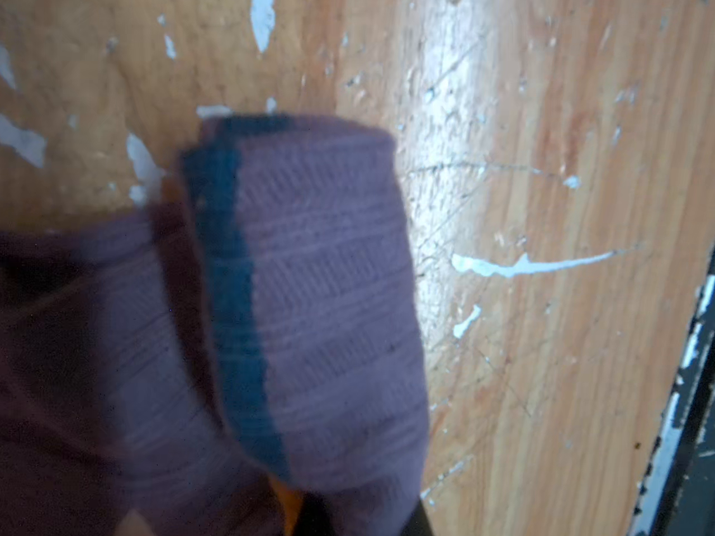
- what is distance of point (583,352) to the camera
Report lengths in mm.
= 118
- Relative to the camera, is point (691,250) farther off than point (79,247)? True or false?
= true
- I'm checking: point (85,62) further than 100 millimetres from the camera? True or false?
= false
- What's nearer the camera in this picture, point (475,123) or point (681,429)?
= point (475,123)
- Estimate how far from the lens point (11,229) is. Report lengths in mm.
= 76
